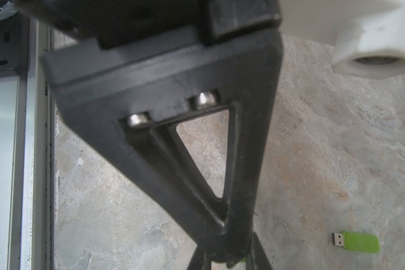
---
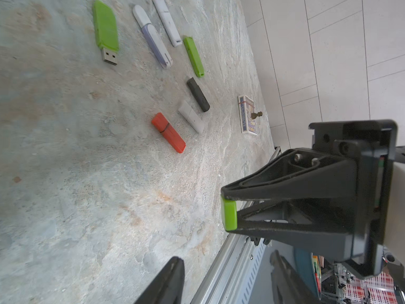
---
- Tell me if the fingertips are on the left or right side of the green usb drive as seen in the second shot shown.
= right
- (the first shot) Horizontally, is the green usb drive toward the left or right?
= right
